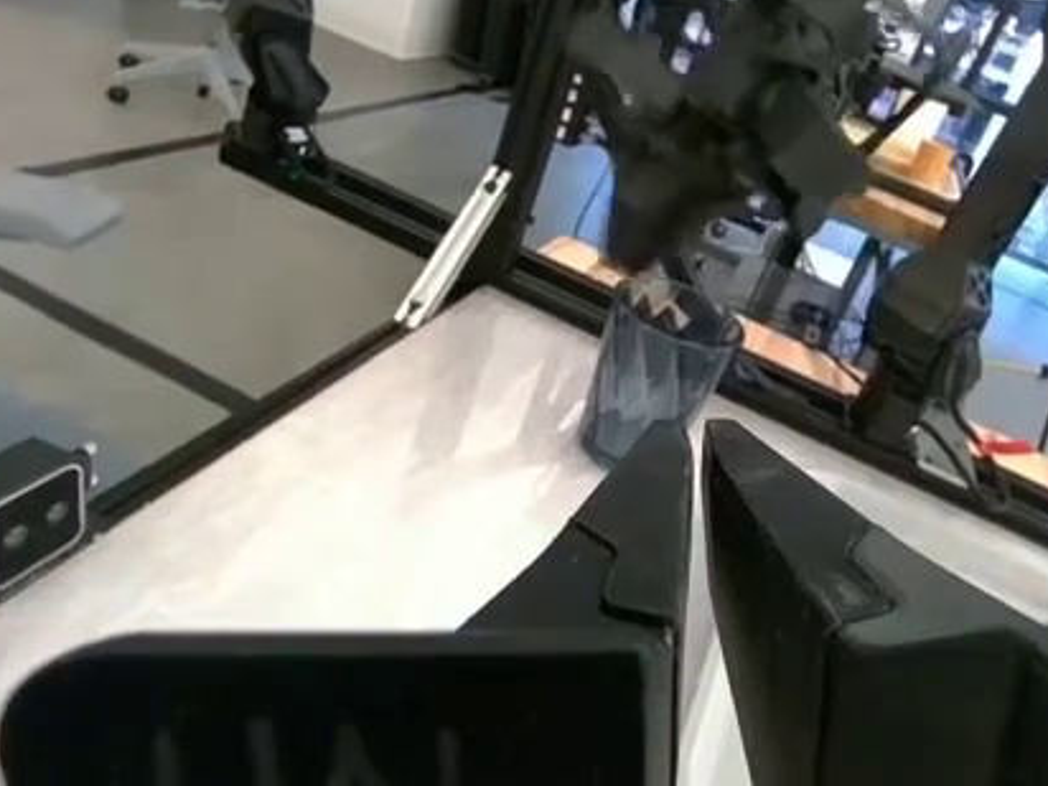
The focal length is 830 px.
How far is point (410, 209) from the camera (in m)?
0.774
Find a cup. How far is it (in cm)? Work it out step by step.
Pixel: (670, 367)
Endpoints: (606, 463), (695, 286)
Size in pixels = sqrt((695 - 606)**2 + (463 - 286)**2) = 198 px
Actual size ~ 13.4 cm
Distance = focal length * actual size / size in pixels = 830 * 13.4 / 198 = 56.2 cm
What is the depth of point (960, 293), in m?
0.602
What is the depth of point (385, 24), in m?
4.402
